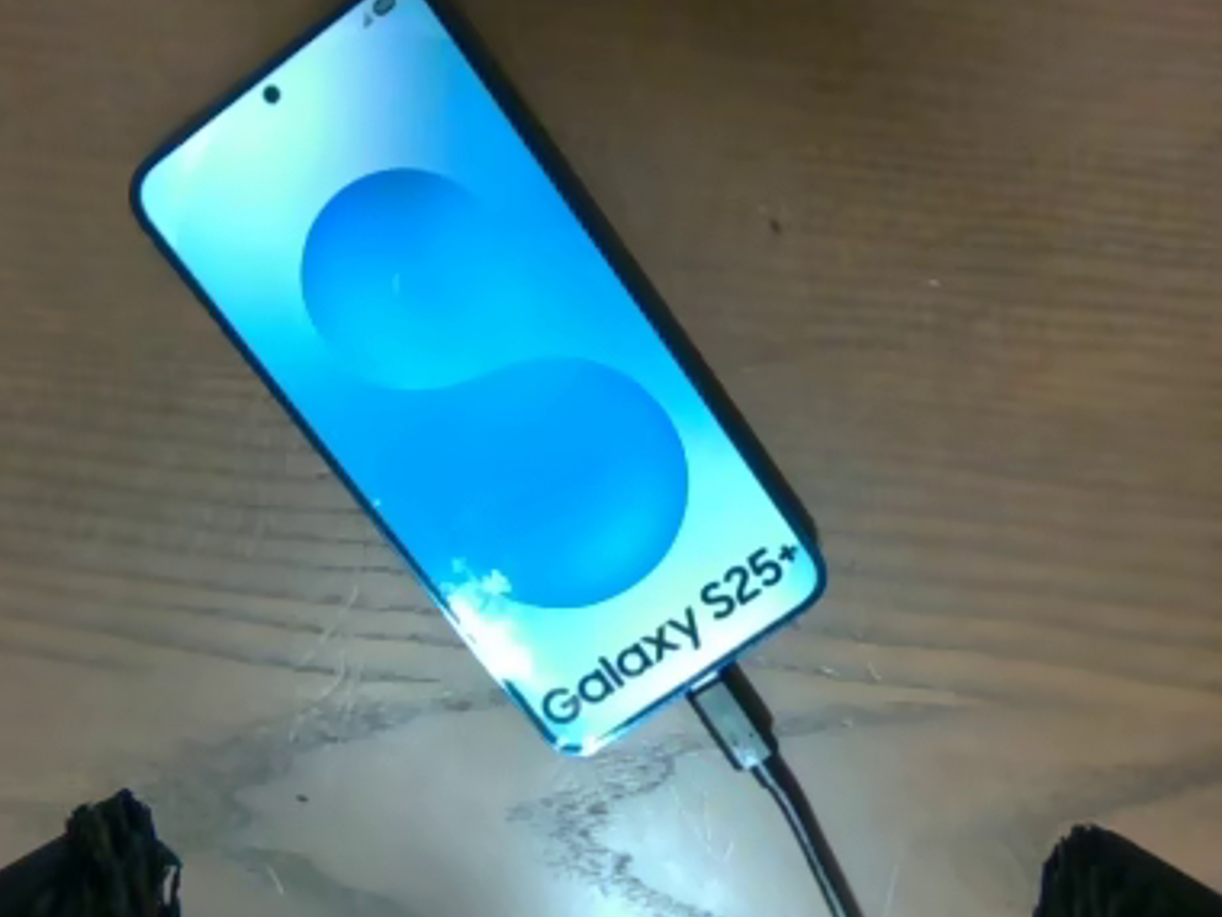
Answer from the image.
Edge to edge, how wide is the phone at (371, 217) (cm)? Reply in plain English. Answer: The real width of the phone at (371, 217) is roughly 8 centimeters.
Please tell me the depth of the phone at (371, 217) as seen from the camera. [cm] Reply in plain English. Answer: Looking through the camera, the phone at (371, 217) is about 21 centimeters away.
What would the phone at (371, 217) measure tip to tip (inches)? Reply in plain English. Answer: The object referred to as the phone at (371, 217) is roughly 6 inches long.
